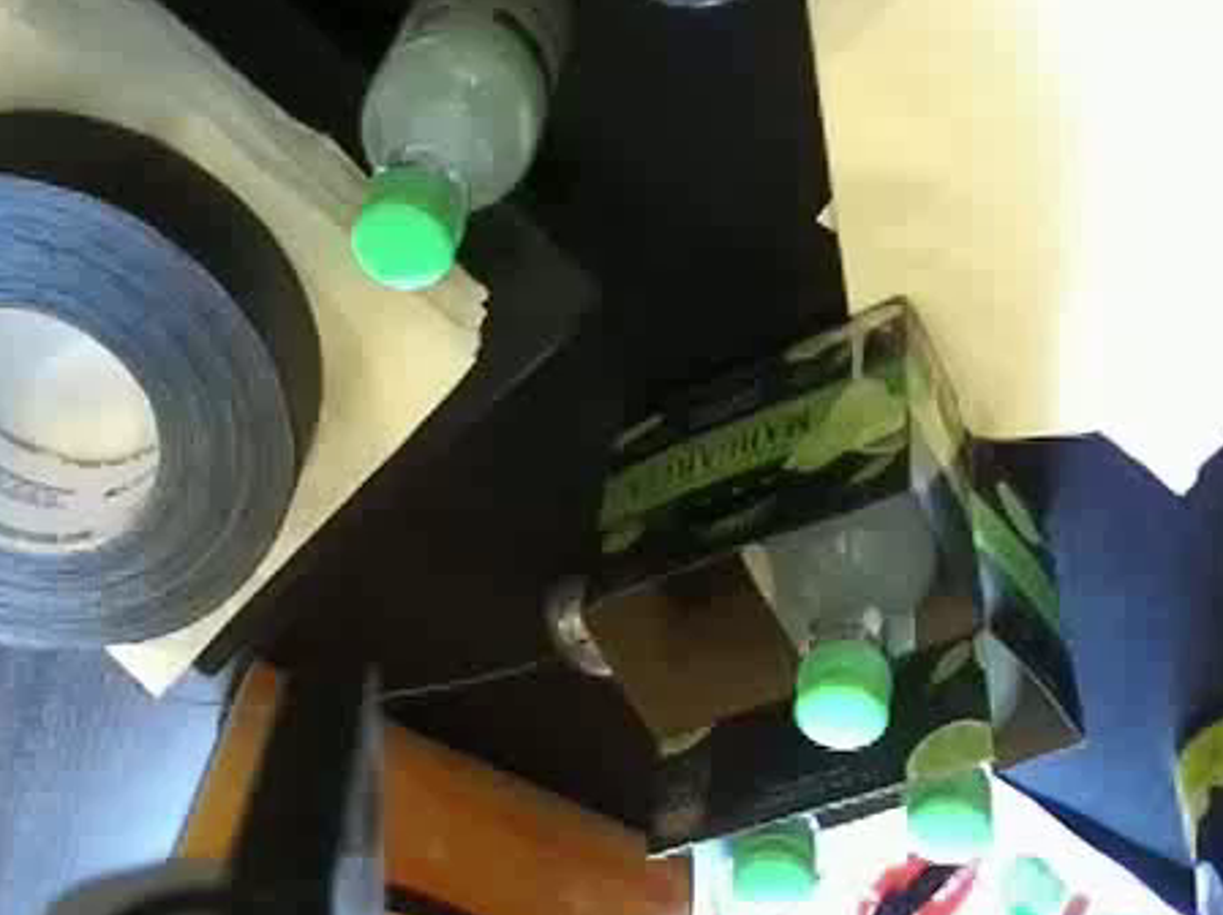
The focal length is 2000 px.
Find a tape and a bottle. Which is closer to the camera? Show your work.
Tape: at (23, 483), depth ~ 60.8 cm
Bottle: at (458, 96), depth ~ 51.0 cm
Depths: 51.0 < 60.8
Answer: bottle
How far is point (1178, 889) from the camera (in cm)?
77.8
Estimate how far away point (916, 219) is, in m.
0.637
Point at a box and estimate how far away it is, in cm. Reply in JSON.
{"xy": [810, 437], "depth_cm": 61.3}
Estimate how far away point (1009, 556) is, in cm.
63.5
